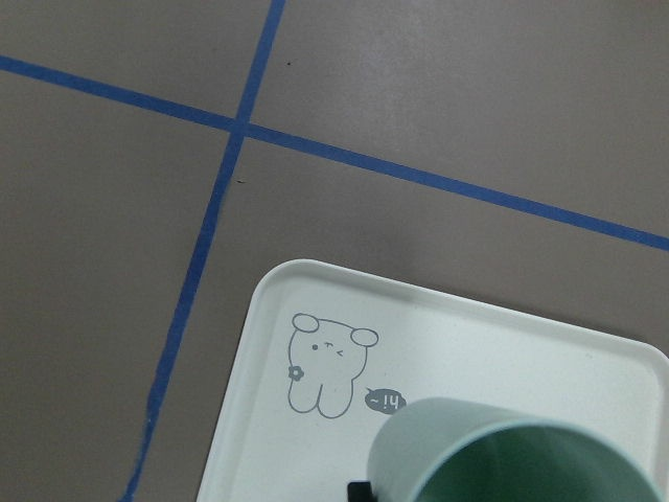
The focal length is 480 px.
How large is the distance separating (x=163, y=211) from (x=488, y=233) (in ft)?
0.757

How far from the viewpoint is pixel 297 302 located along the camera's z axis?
1.072 feet

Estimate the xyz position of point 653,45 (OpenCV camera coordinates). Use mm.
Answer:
(260, -166, 391)

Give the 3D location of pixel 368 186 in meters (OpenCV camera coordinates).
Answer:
(0.024, -0.045, 0.347)

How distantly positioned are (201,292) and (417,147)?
18.5 cm

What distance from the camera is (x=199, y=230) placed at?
0.329 meters

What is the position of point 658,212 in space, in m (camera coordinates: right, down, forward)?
(0.250, -0.028, 0.371)

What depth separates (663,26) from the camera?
1.294ft

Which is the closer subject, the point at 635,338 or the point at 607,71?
the point at 635,338

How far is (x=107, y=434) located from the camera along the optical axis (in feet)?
1.001

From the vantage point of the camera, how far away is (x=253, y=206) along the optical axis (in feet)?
1.100

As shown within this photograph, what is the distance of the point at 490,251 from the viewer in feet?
1.153

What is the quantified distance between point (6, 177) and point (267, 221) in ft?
0.569

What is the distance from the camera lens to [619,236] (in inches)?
14.37

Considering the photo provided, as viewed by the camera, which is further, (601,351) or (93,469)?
(601,351)

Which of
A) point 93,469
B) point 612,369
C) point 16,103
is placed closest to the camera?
point 93,469

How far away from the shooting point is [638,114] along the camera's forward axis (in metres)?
0.380

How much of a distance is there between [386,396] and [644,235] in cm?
23.4

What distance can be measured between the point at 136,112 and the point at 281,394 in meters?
0.217

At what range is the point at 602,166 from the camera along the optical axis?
0.371 m

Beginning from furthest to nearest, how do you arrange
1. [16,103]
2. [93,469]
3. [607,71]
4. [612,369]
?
[607,71], [612,369], [16,103], [93,469]

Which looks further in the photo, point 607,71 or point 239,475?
point 607,71

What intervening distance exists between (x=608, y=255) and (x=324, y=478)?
0.858 ft
